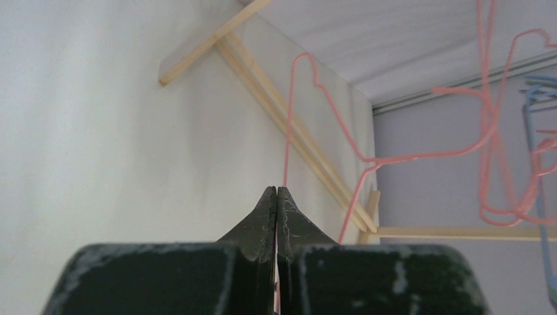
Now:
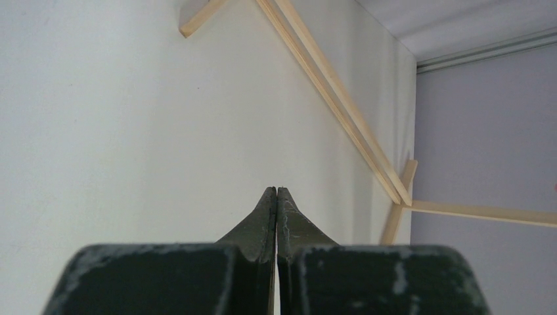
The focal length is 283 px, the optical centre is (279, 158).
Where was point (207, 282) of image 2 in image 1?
on the gripper
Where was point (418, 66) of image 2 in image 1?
[374, 109]
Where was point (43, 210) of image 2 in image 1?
[30, 231]
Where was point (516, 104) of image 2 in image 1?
[457, 137]
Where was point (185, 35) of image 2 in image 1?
[163, 85]
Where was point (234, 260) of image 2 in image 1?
on the gripper
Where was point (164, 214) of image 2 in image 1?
[140, 237]
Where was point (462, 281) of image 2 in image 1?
on the gripper
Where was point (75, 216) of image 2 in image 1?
[58, 237]
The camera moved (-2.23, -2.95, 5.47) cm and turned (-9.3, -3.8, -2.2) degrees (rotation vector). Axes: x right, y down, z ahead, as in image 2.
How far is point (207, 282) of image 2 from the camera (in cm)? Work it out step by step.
Match in image 1: it moves with the camera, so can't triangulate
Depth by eye ≈ 3.2 cm
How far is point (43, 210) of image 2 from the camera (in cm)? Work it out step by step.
Match in image 1: (30, 231)
Lens distortion: small
Without the rotation = (30, 231) rotated by (9.3, 3.8, 2.2) degrees = (65, 173)
Disparity in y = 173 - 210 = -37 px
Pixels from centre = 173 - 158 = 15 px
Depth = (focal length * move down - pixels from centre * move ahead) / disparity = (283 * (-2.95) - 15 * 5.47) / (-37) = (-834.85 - 82.05) / (-37) = -916.9 / (-37) = 24.8 cm
